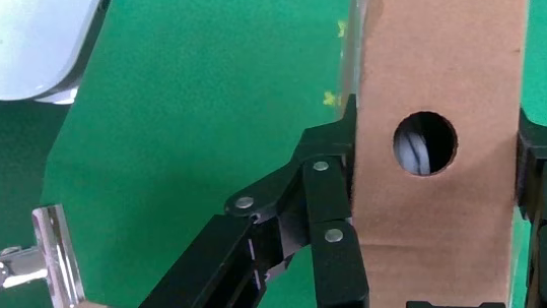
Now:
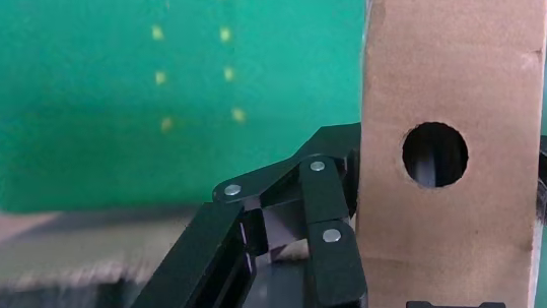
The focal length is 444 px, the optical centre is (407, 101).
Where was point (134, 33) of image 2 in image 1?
[291, 109]
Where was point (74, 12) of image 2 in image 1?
[226, 69]
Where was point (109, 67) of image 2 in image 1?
[250, 150]
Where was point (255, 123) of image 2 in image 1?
hidden
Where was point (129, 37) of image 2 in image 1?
[283, 113]
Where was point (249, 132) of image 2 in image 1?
hidden
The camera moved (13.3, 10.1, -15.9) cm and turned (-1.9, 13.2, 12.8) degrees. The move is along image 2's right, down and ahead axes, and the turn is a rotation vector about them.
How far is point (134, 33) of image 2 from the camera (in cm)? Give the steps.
Match in image 1: (291, 109)
Lens distortion: small
Without the rotation = (291, 109) rotated by (1.9, -13.2, -12.8) degrees = (177, 134)
Shift in y = 134 - 33 = 101 px
Pixels from centre = 134 - 101 = 33 px
Depth = (focal length * move down - pixels from centre * move ahead) / shift = (444 * 10.1 - 33 * (-15.9)) / 101 = (4484.4 - (-524.7)) / 101 = 5009.1 / 101 = 49.6 cm
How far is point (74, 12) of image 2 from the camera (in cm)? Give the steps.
Match in image 1: (226, 69)
Lens distortion: small
Without the rotation = (226, 69) rotated by (1.9, -13.2, -12.8) degrees = (87, 108)
Shift in y = 108 - 12 = 96 px
Pixels from centre = 108 - 101 = 7 px
Depth = (focal length * move down - pixels from centre * move ahead) / shift = (444 * 10.1 - 7 * (-15.9)) / 96 = (4484.4 - (-111.3)) / 96 = 4595.7 / 96 = 47.9 cm
